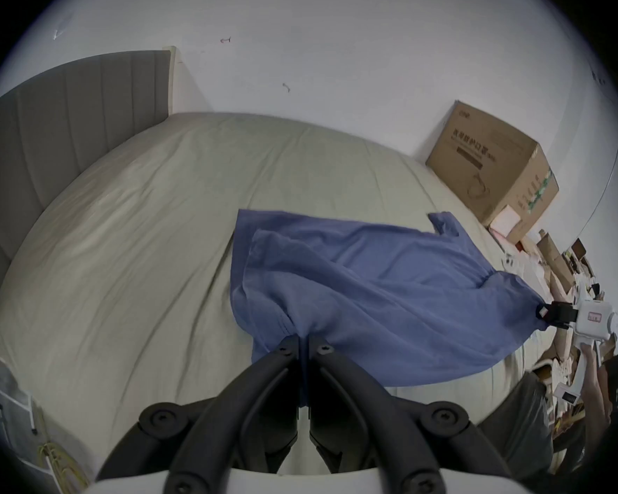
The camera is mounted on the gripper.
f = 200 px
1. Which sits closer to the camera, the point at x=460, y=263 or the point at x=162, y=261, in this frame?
The point at x=162, y=261.
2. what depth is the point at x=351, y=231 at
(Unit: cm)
31.3 centimeters.
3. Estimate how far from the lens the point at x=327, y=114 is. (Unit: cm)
88.1 centimeters.
